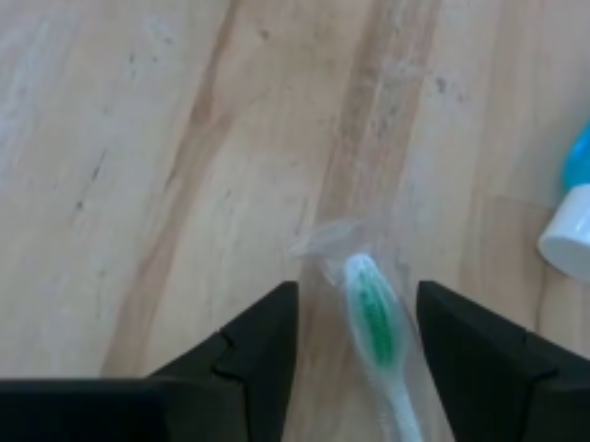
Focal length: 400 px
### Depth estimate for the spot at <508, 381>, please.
6.1 cm

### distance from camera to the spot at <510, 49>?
13.4 cm

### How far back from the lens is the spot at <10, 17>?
14.0 cm

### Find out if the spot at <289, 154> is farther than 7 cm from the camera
Yes

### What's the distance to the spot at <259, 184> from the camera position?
12.4 cm

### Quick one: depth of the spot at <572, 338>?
11.1 cm

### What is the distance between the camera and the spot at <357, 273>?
11.6 cm

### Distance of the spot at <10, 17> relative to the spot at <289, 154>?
10.7 cm

